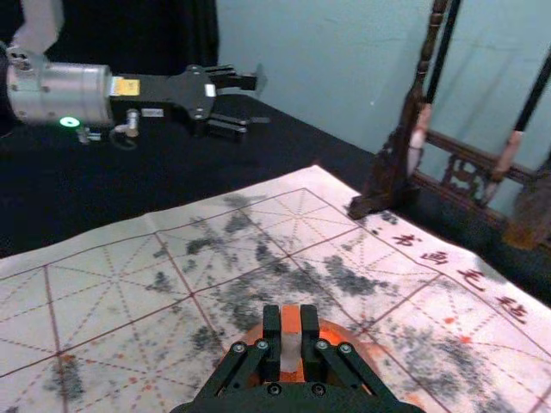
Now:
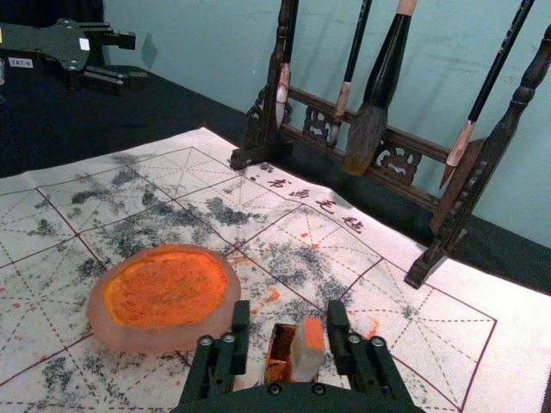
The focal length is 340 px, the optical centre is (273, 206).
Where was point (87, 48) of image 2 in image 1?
[212, 94]
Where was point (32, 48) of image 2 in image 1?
[163, 98]
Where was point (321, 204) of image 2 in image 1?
[465, 275]
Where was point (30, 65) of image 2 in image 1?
[161, 115]
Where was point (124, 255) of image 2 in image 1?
[238, 327]
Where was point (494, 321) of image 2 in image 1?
out of view
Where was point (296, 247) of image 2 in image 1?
[440, 337]
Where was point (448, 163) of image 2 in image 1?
out of view
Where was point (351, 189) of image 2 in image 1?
[500, 253]
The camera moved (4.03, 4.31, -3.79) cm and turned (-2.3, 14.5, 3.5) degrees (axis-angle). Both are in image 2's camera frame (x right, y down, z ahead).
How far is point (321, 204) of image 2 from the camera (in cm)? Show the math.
Same point in image 1: (465, 275)
Lens distortion: small
Corrected for the turn = (465, 275) rotated by (2.3, -14.5, -3.5) degrees = (366, 247)
Disparity in x = 366 - 321 = 45 px
Pixels from centre = 366 - 273 = 93 px
Depth = (focal length * move right - pixels from centre * move ahead) / disparity = (340 * 4.03 - 93 * (-3.79)) / 45 = (1370.2 - (-352.47)) / 45 = 1722.67 / 45 = 38.3 cm
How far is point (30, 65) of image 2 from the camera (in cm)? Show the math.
Same point in image 1: (161, 115)
Lens distortion: small
Corrected for the turn = (161, 115) rotated by (2.3, -14.5, -3.5) degrees = (45, 98)
Disparity in y = 98 - 65 = 33 px
Pixels from centre = 98 - 206 = -108 px
Depth = (focal length * move down - pixels from centre * move ahead) / disparity = (340 * 4.31 - (-108) * (-3.79)) / 33 = (1465.4 - 409.32) / 33 = 1056.08 / 33 = 32.0 cm
